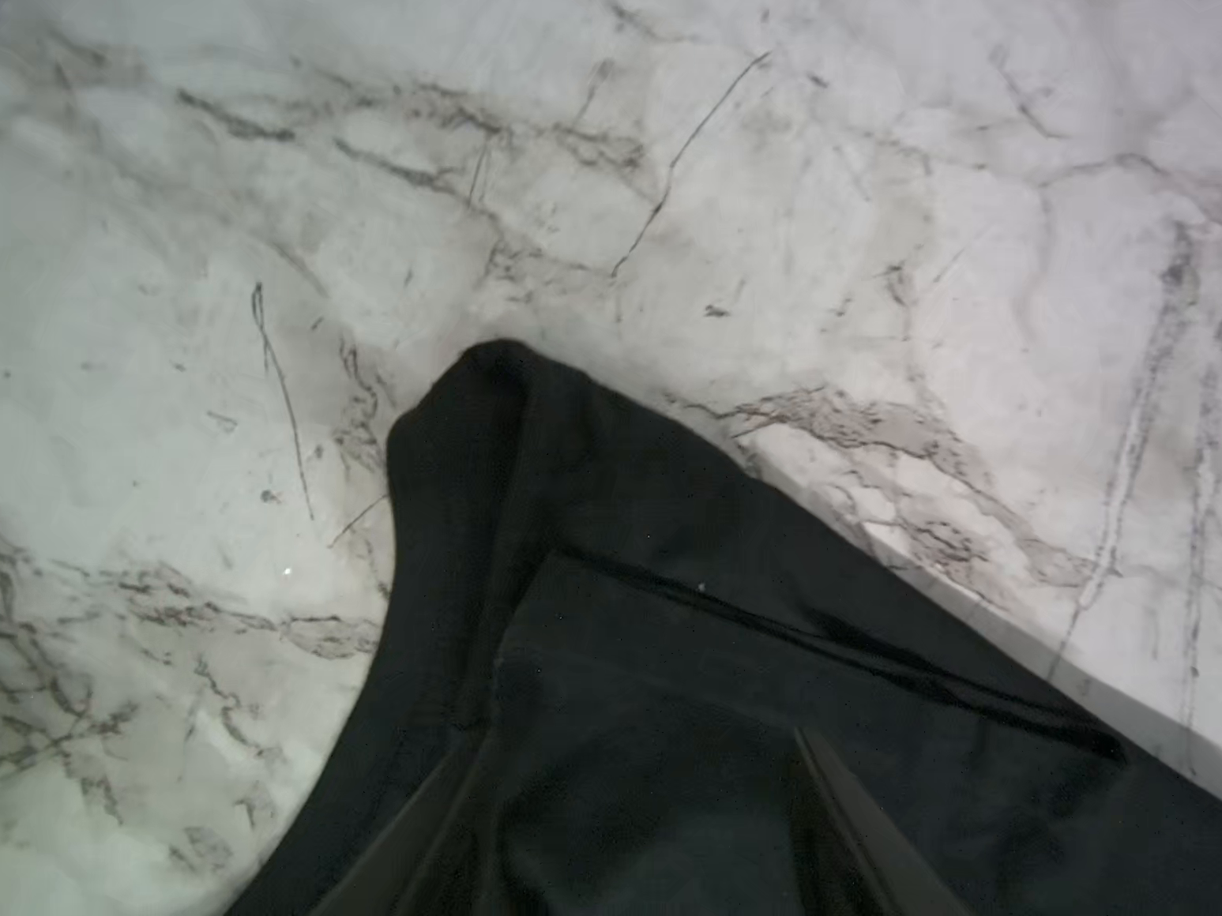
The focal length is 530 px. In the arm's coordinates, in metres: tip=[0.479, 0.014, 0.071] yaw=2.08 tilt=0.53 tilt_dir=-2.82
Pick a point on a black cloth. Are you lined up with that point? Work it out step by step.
Black cloth: pixel (630, 617)
Spot straight below the gripper: (613, 653)
Error right in the image: about 0.005 m
Error up in the image: about 0.009 m
Image right, in the arm's axes = (cos(yaw), sin(yaw)) = (cos(2.08), sin(2.08)) = (-0.487, 0.873)
Image up, in the arm's axes = (-sin(yaw), cos(yaw)) = (-0.873, -0.487)
Move = error right * image right + error up * image up = 0.005 * (-0.487, 0.873) + 0.009 * (-0.873, -0.487) = (-0.010, 0.000) m
New position = tip + move = (0.479, 0.014) + (-0.010, 0.000) = (0.469, 0.014) m
Length of the move = sqrt((-0.010)^2 + 0.000^2) = 0.010 m
Lined up (within 0.02 m)? 0.010 < 0.02, so yes
